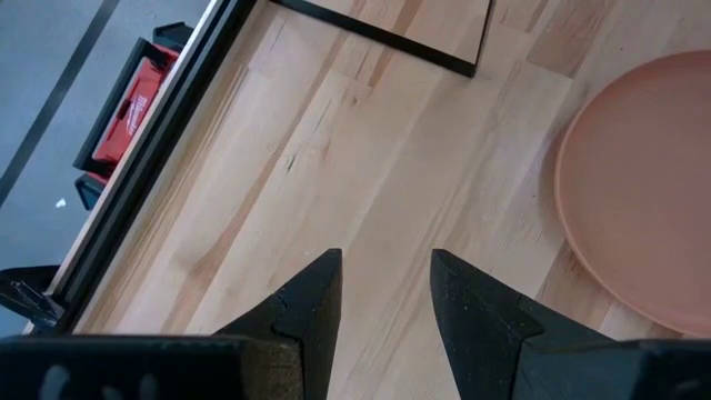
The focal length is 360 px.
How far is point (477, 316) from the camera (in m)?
0.074
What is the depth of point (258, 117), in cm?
31.1
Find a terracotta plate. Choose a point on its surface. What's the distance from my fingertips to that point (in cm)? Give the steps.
Where the fingertips would meet: at (391, 266), depth ~ 11.0 cm
Terracotta plate: at (633, 167), depth ~ 25.2 cm
Forward = object depth - fingertip depth = 25.2 - 11.0 = 14.2 cm
Right of the fingertips ~ 18.6 cm
Down from the fingertips ~ -4.4 cm
Total distance = sqrt(forward**2 + right**2 + down**2) = sqrt(14.2**2 + 18.6**2 + (-4.4)**2) = 23.8 cm
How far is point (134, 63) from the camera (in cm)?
83.8
